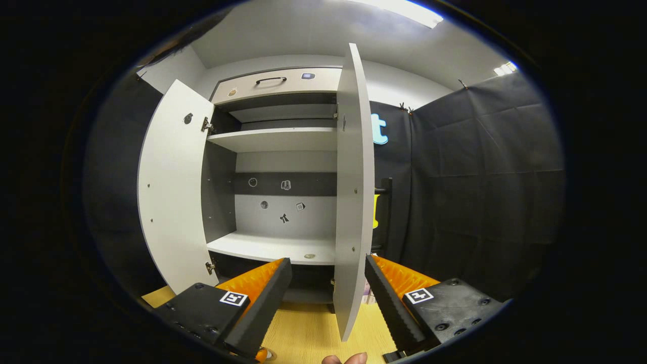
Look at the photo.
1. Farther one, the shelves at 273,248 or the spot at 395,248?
The spot at 395,248.
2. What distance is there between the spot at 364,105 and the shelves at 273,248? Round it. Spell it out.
Twenty-two inches.
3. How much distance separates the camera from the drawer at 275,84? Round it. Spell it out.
Seventeen inches.
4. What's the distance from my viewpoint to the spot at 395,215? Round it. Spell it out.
Forty-two inches.
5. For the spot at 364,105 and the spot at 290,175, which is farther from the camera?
The spot at 290,175.
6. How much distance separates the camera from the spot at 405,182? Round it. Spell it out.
Forty-two inches.
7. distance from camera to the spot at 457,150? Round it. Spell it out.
Twenty-eight inches.
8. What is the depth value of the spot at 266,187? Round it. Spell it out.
Twenty-nine inches.
